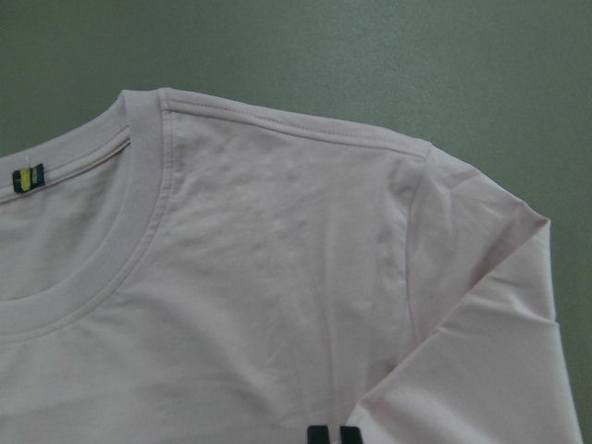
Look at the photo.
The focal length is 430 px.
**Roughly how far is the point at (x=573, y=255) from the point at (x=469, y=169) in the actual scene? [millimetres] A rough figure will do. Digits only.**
59

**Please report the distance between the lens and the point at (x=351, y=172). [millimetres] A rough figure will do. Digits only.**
203

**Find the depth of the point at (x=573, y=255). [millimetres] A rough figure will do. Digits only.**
188

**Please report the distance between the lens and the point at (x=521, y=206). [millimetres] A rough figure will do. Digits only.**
194

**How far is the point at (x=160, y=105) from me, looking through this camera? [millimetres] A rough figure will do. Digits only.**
218

